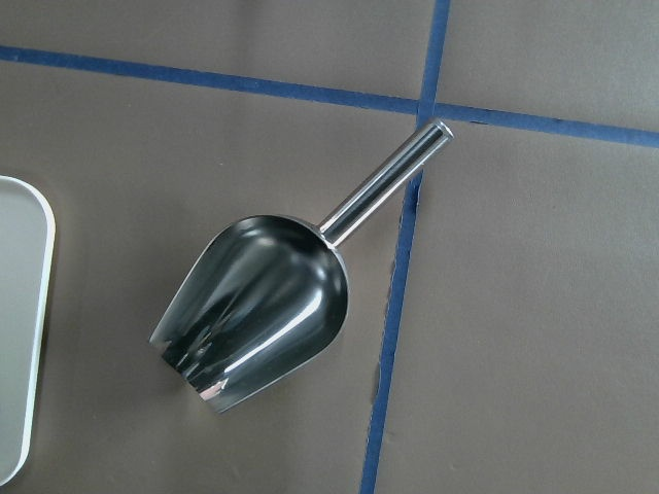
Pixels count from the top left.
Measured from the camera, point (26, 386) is 13.4 in away.
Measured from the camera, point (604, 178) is 12.8 in away.
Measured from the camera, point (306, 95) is 12.9 in away.
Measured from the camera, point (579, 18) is 12.6 in away.
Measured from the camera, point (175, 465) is 13.6 in away.
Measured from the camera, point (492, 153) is 12.8 in away.
